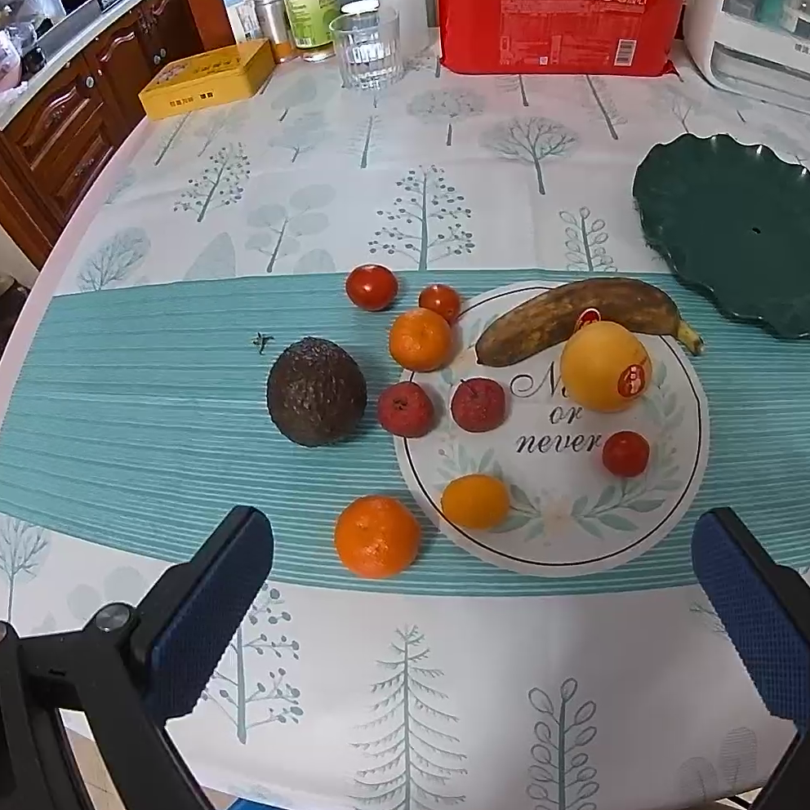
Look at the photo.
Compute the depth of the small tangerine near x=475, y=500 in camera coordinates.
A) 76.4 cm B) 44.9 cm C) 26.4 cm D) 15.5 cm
C
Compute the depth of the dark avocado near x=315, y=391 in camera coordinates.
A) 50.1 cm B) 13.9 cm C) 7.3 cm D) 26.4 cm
D
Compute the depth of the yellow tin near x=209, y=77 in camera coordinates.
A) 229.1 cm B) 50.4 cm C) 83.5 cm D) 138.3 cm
B
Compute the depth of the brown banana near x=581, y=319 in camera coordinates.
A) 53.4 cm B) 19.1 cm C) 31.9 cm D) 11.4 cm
C
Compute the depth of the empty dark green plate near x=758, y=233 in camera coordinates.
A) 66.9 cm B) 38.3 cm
B
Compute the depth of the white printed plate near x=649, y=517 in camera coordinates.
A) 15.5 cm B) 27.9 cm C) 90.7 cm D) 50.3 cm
B
